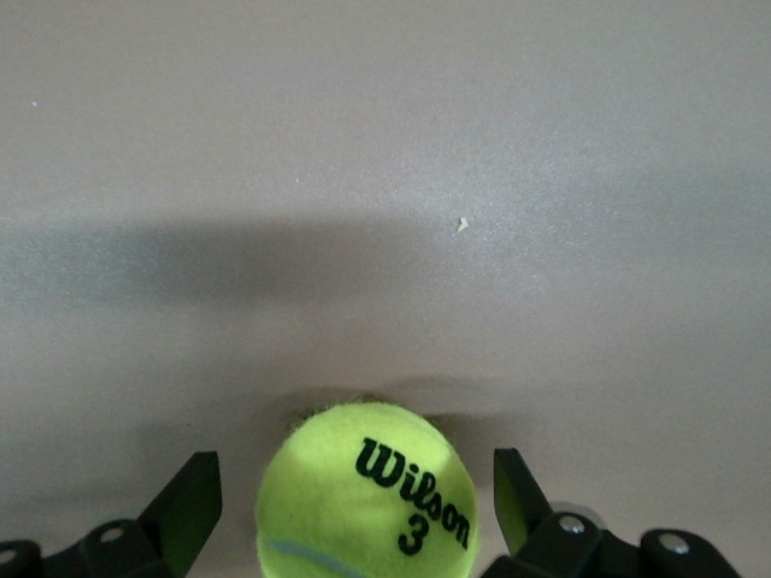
gripper lateral delta to the tennis ball near (368, 496) ... Right 0.5 cm.
